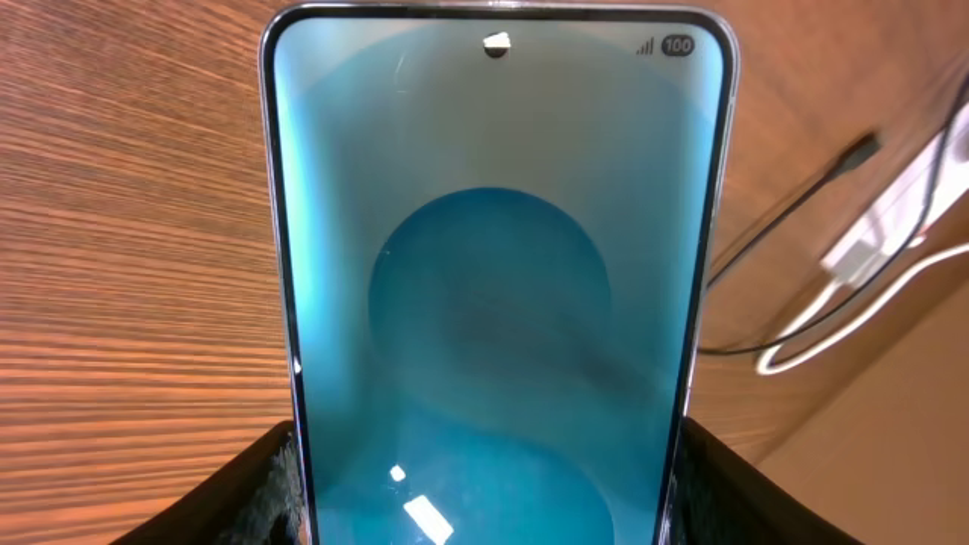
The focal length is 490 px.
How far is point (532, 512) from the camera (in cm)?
9.5
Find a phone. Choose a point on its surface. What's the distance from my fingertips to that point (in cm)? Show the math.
Where the fingertips would meet: at (480, 447), depth ~ 9.5 cm
Phone: at (495, 133), depth ~ 7.6 cm
Forward = object depth - fingertip depth = 7.6 - 9.5 = -1.9 cm
Right of the fingertips ~ 0.3 cm
Down from the fingertips ~ -5.5 cm
Straight-line distance = sqrt(forward**2 + right**2 + down**2) = sqrt((-1.9)**2 + 0.3**2 + (-5.5)**2) = 5.8 cm
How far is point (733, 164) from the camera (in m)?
0.243
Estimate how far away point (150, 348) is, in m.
0.164
